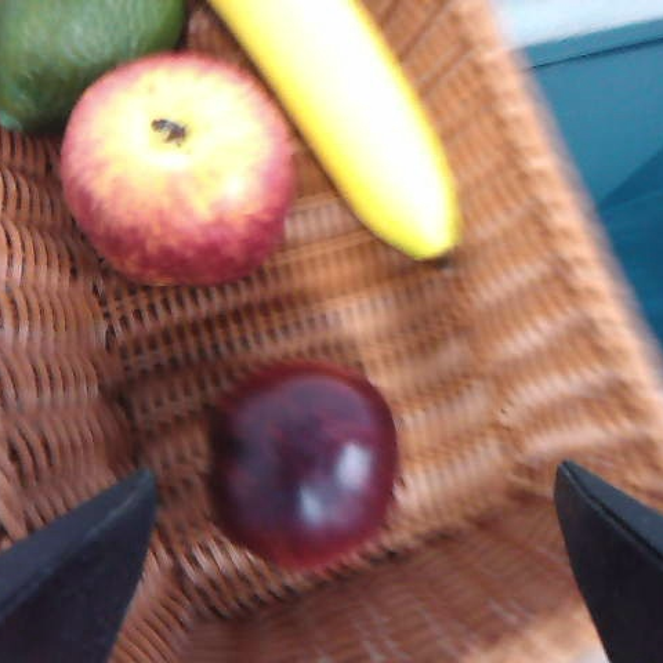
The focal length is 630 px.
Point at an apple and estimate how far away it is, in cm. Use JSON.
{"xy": [176, 166], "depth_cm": 17.4}
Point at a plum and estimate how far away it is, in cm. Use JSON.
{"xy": [304, 463], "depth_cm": 17.1}
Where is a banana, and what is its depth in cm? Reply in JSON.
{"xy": [341, 118], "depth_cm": 21.5}
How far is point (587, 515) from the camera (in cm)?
10.6
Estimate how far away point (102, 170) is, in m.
0.175
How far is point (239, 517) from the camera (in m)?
0.175
